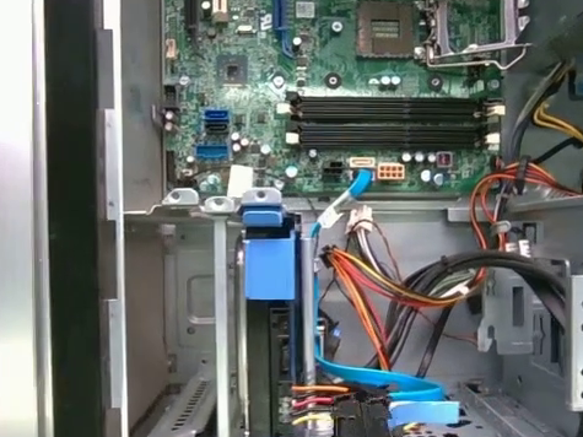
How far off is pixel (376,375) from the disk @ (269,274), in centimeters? 8.8 cm
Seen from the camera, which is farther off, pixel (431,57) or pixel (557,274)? Pixel (431,57)
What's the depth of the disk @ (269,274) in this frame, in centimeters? 20.9 cm
